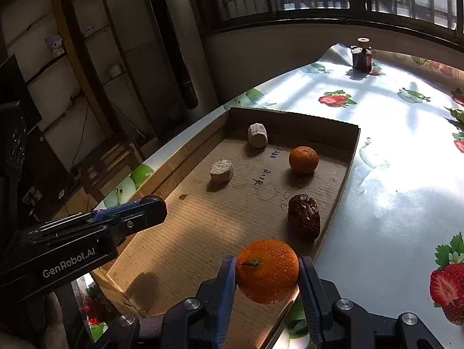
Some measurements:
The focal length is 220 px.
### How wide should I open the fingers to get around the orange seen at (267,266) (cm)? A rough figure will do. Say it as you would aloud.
three centimetres

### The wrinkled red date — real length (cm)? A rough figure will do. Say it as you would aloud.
four centimetres

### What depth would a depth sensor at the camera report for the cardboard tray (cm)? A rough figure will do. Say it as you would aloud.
twenty centimetres

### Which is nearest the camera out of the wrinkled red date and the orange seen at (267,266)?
the orange

